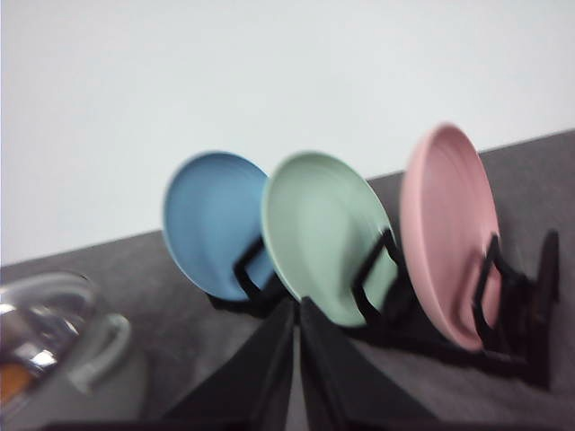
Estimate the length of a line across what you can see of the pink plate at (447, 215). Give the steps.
Physical size ~ 18.5 cm
Opposite edges: (445, 124), (453, 340)
Size in pixels = sqrt((453 - 445)**2 + (340 - 124)**2) = 216 px
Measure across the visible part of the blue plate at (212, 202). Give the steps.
Physical size ~ 18.7 cm
Opposite edges: (204, 290), (219, 152)
Size in pixels = sqrt((219 - 204)**2 + (290 - 152)**2) = 139 px
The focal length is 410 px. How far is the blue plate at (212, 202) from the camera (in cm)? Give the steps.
Distance from the camera = focal length * physical size / size in pixels = 410 * 18.7 / 139 = 55.2 cm
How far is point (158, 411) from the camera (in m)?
0.442
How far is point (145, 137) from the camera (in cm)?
77.6
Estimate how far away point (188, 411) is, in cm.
6.9
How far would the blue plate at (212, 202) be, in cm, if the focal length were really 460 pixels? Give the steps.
Distance from the camera = focal length * physical size / size in pixels = 460 * 18.7 / 139 = 61.9 cm
